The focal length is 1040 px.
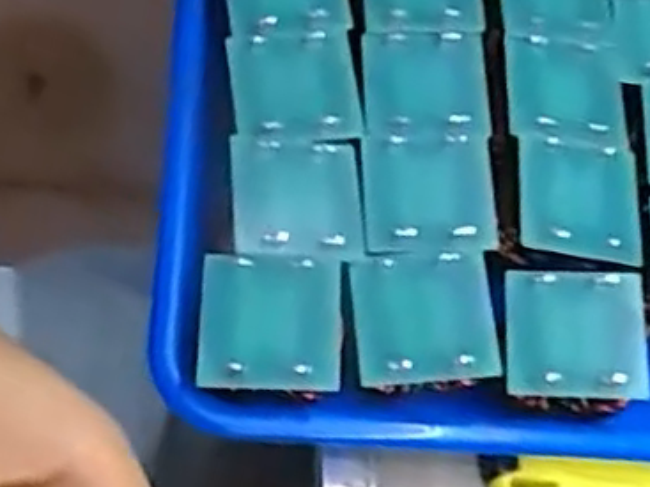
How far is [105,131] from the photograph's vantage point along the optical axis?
1.484 metres

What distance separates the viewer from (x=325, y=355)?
1.085 ft

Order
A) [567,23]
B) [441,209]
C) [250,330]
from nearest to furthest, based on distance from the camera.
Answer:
1. [250,330]
2. [441,209]
3. [567,23]

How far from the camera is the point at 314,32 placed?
39.8 centimetres

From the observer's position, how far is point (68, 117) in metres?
1.484

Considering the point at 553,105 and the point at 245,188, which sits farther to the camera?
the point at 553,105

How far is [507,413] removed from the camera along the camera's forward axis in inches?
14.29

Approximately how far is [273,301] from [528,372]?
0.089 meters

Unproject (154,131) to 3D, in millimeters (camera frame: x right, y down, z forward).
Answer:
(-240, -157, 1472)

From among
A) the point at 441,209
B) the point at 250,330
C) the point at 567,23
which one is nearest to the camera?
the point at 250,330

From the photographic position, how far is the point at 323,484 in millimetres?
365

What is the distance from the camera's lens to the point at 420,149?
0.381 meters

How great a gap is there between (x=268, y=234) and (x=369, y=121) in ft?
0.216

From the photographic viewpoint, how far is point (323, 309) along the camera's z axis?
0.339 metres

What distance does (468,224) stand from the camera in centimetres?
36.4

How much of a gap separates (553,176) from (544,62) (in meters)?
0.051

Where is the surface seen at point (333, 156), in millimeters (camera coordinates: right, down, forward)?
(3, -30, 373)

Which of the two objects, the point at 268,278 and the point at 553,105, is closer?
the point at 268,278

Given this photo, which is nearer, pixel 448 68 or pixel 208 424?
pixel 208 424

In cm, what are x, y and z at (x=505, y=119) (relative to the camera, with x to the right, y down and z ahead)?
(6.7, -4.6, 39.5)

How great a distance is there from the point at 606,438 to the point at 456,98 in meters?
0.134

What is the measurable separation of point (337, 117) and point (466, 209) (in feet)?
0.186

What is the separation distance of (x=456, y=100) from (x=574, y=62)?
5.4 centimetres
